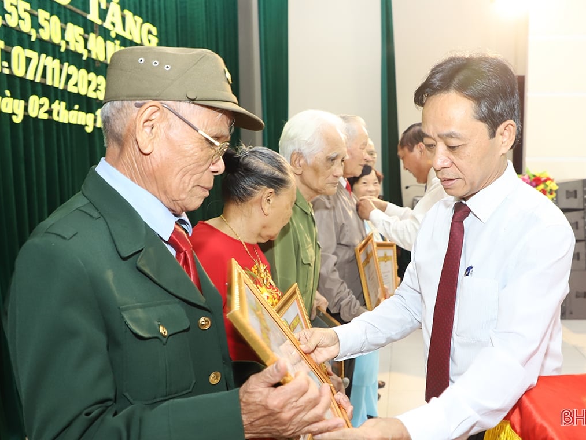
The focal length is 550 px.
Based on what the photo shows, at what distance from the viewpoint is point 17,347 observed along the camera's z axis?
0.99 m

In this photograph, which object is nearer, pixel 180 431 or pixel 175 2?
pixel 180 431

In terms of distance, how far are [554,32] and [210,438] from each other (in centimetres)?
656

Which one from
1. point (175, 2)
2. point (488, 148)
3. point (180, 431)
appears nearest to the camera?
point (180, 431)

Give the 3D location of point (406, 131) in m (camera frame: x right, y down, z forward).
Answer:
(0.87, -0.68, 4.26)

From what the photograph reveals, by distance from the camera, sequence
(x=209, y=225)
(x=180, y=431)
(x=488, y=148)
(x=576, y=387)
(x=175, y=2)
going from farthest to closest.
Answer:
(x=175, y=2), (x=209, y=225), (x=488, y=148), (x=576, y=387), (x=180, y=431)

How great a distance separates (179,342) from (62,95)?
105 inches

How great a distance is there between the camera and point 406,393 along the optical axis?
395 cm

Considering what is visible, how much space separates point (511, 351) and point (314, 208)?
1.76 metres

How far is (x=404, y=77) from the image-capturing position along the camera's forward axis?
7611 millimetres

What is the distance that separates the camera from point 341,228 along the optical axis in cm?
303

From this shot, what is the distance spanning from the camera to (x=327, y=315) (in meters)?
2.66

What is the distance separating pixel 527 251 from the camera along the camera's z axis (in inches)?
54.1

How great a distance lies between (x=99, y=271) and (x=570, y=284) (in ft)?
18.6

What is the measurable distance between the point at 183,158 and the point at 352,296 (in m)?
1.81

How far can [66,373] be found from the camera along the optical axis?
3.14 feet

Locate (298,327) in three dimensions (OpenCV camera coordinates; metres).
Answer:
(0.02, 0.34, 1.73)

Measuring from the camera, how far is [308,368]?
4.49ft

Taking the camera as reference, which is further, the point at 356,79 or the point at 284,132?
the point at 356,79

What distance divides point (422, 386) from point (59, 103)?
3.10 metres

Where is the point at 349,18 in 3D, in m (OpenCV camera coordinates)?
(0.74, -2.67, 7.34)

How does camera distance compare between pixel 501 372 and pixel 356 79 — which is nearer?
pixel 501 372

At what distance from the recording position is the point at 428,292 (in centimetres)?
164
